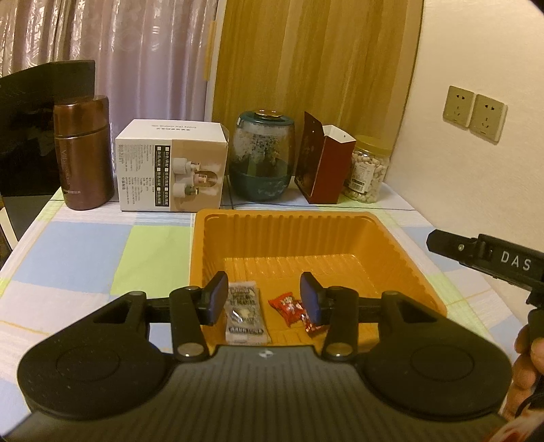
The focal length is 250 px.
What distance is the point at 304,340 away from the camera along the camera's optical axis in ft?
0.833

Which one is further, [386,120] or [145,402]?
[386,120]

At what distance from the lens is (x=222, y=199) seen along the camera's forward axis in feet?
1.596

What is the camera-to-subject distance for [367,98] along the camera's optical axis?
558 millimetres

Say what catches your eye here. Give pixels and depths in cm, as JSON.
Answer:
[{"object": "dark red carton", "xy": [323, 163], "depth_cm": 47.4}, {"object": "grey snack packet", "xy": [245, 315], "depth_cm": 25.2}, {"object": "white box", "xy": [170, 166], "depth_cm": 38.1}, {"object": "orange plastic tray", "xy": [401, 251], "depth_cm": 31.2}, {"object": "brown flask", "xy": [83, 153], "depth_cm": 33.7}]

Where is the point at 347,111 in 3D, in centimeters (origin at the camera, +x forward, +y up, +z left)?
(56.5, 25.5, -20.1)

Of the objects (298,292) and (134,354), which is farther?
(298,292)

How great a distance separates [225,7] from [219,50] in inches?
3.87

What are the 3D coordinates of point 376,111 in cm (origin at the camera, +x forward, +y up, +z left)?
(58.1, 27.2, -28.9)

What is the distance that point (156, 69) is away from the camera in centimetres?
106.4

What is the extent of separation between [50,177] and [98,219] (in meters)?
0.371

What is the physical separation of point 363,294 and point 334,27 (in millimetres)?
547

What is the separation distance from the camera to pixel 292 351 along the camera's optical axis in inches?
2.37

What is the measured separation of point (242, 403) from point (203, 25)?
1.392 m

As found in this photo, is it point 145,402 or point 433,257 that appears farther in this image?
point 433,257

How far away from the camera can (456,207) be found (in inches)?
18.09

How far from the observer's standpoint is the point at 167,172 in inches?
15.14

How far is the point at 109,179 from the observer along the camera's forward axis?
1.350 ft
